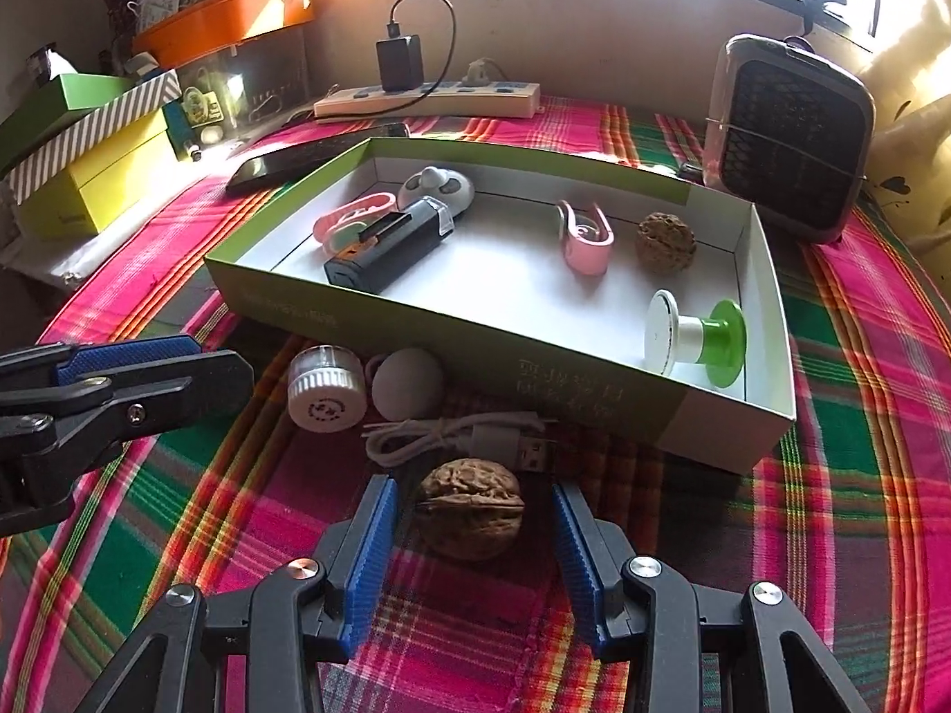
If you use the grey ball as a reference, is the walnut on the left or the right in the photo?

right

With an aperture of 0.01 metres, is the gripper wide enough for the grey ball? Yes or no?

No.

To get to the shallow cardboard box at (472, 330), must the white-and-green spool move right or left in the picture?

left

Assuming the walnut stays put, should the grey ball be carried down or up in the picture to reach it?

up

